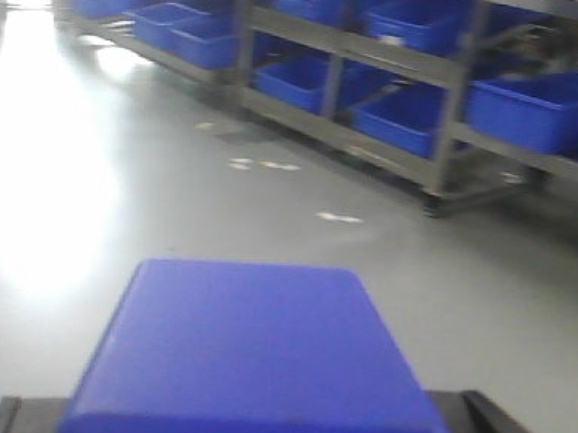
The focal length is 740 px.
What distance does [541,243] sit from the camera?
2709 mm

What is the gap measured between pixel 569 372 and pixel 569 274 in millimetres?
593

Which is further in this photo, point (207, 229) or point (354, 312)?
point (207, 229)

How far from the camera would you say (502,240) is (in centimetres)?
269.1

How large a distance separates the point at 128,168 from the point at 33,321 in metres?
1.143

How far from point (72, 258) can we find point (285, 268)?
2260mm

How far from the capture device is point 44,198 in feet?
8.698

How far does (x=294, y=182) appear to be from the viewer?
9.847 feet

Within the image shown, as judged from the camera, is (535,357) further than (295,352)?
Yes

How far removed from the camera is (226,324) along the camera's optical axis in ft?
0.328

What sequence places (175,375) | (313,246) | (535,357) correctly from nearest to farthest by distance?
(175,375) < (535,357) < (313,246)

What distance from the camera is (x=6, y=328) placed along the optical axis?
1897mm

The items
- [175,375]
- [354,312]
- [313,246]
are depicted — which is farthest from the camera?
[313,246]

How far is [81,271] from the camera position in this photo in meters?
2.206

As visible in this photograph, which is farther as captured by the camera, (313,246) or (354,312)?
(313,246)

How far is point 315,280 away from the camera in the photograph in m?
0.119

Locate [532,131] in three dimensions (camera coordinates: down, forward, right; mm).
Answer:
(-287, 2586, 817)

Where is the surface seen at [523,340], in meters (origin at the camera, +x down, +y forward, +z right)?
(0.345, 2.094, 0.645)

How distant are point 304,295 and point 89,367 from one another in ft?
0.117

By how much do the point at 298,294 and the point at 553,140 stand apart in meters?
2.603

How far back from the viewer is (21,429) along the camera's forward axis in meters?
0.100

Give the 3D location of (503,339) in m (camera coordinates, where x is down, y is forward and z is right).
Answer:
(0.341, 2.091, 0.592)

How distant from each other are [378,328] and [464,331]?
2086mm
